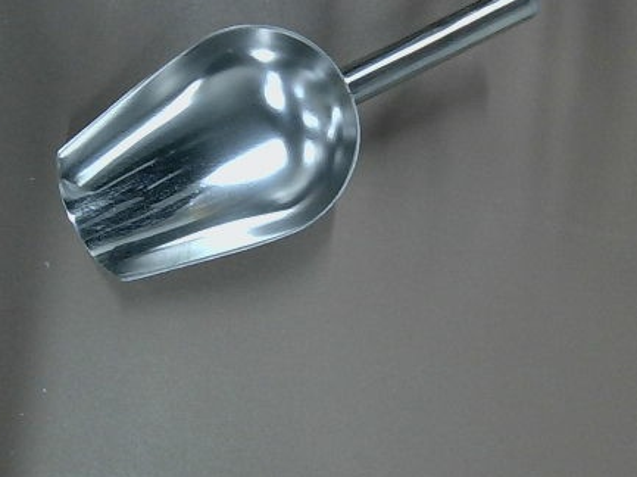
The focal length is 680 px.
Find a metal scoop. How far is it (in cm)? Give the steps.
Location: (215, 167)
Edge pixels: (254, 25), (347, 182)
Size in the image = sqrt((347 - 254)**2 + (182 - 25)**2) = 182 px
Physical size ~ 8.5 cm
Depth = focal length * physical size / size in the image = 680 * 8.5 / 182 = 31.8 cm
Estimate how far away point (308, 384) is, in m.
0.357
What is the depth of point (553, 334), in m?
0.372
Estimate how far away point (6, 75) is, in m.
0.334
